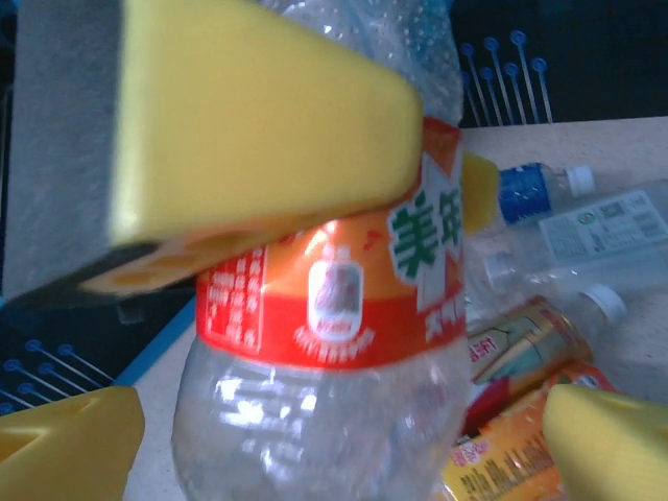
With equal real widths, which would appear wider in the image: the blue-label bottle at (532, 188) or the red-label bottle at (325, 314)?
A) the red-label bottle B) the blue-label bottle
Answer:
A
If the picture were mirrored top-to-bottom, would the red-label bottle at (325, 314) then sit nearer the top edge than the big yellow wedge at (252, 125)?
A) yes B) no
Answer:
A
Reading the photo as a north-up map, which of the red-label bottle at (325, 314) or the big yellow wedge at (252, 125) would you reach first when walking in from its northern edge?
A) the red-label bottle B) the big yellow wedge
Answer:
B
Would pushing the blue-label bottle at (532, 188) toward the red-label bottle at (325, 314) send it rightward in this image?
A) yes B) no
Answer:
B
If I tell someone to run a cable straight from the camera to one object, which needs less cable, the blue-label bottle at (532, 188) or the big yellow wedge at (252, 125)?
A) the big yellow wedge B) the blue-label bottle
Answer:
A
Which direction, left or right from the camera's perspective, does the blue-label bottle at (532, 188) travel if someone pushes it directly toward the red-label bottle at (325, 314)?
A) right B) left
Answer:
B
